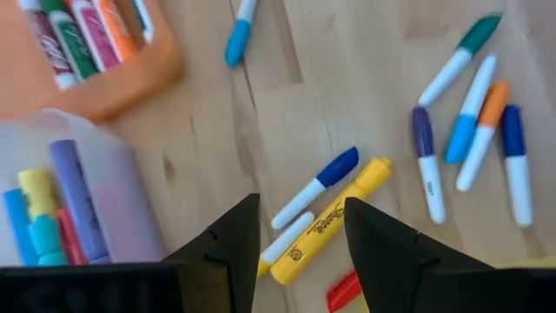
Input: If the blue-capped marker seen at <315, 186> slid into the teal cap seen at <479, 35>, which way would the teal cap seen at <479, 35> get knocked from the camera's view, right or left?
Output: Right
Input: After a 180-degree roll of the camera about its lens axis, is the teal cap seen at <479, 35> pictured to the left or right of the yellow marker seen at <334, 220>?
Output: Left
